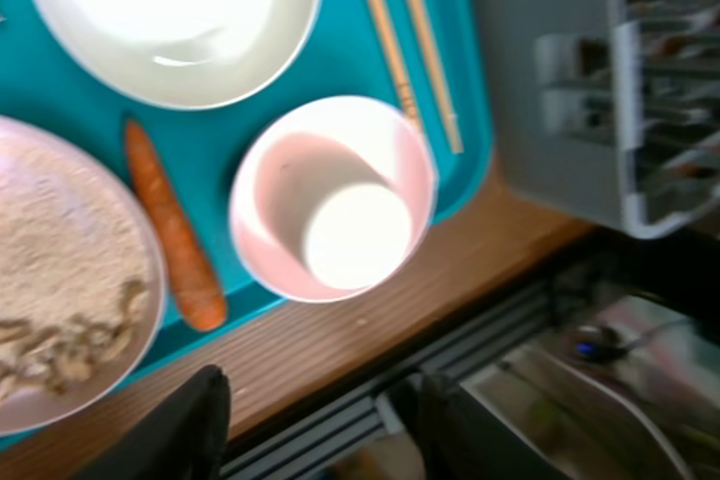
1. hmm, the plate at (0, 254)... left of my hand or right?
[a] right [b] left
b
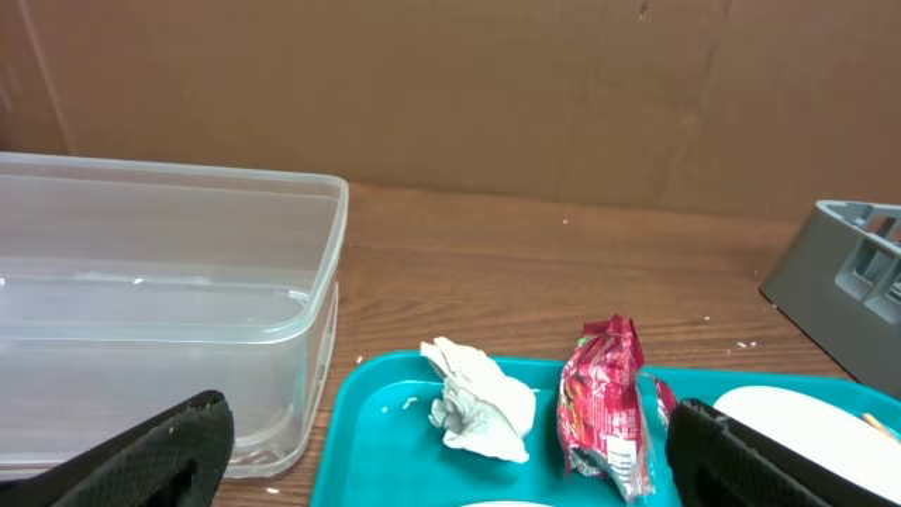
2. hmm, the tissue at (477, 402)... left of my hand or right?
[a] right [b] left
a
